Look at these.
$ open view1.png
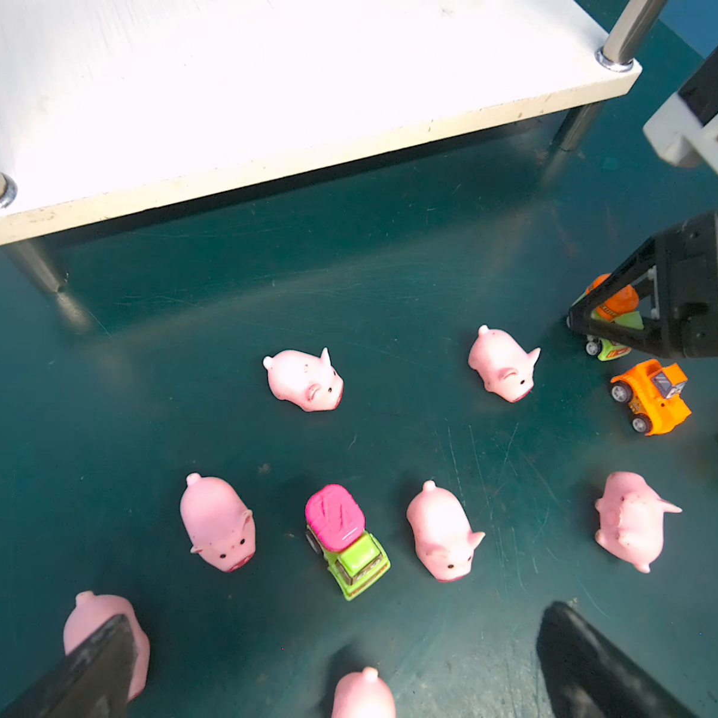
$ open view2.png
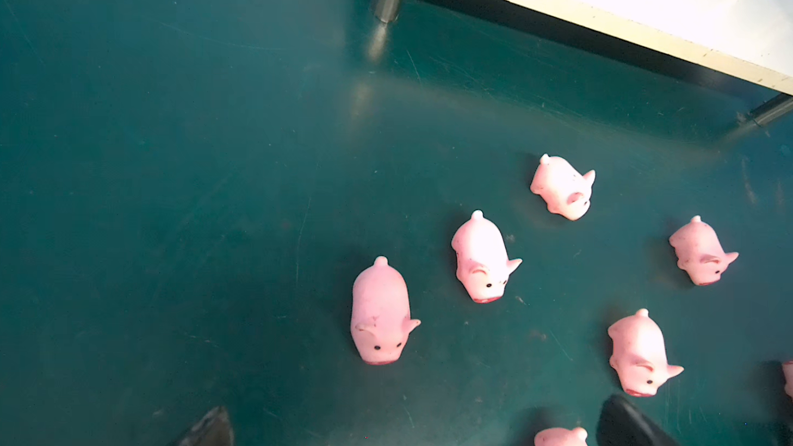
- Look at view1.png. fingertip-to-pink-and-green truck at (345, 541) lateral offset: right: 0.8 centimeters
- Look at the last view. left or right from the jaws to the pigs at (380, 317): left
